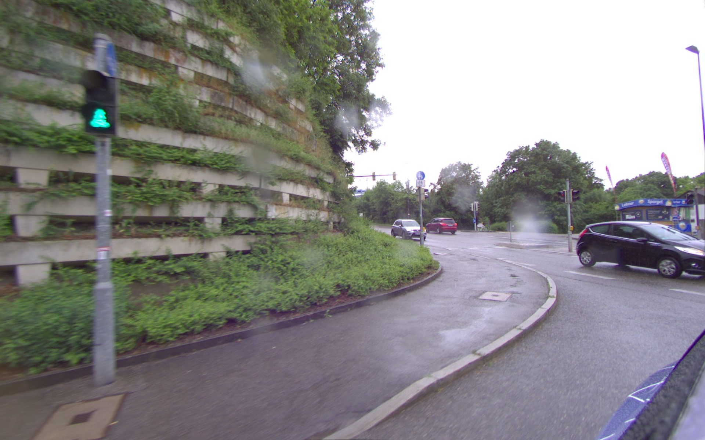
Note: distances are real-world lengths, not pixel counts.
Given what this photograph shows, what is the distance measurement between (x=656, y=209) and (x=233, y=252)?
3545 centimetres

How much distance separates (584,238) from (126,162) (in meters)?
13.1

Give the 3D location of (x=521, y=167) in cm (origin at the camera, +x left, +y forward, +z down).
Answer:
(-2549, 5331, -690)

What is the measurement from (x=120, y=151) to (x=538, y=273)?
30.5ft

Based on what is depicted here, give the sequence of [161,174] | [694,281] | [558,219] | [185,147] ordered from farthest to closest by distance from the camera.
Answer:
[558,219]
[694,281]
[185,147]
[161,174]

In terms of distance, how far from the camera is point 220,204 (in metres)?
6.45

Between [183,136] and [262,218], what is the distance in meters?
1.98

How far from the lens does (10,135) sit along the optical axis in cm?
451

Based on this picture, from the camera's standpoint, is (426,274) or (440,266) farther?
(440,266)

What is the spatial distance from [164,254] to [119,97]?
2.89m

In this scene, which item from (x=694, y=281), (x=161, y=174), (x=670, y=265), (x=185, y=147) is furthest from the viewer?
(x=670, y=265)

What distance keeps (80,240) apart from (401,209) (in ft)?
183

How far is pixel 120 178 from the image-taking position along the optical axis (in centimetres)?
561

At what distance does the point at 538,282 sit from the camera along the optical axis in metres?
7.97

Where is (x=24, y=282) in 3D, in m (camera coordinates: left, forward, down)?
(3.84, 4.33, 0.76)

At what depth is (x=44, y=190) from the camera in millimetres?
4625

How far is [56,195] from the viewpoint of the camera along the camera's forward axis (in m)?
4.71

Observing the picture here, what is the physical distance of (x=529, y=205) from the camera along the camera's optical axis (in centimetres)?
5131

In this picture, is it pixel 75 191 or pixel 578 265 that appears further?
pixel 578 265

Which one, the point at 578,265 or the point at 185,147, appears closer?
the point at 185,147

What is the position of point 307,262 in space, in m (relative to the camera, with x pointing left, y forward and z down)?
(0.74, 6.70, 0.83)

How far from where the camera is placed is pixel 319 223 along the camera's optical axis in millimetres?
8911

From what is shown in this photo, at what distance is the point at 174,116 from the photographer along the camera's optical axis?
20.4ft
